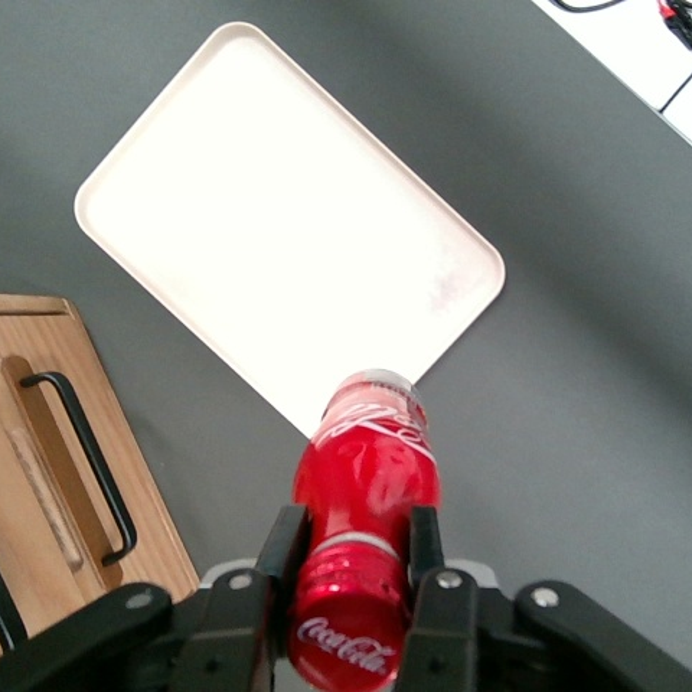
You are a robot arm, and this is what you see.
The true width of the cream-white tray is 0.266 meters.
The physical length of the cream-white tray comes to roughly 0.384 meters.
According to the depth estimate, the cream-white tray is 0.557 meters from the camera.
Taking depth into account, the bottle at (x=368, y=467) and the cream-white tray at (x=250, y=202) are 0.458 meters apart.
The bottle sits 0.156 meters from the camera.
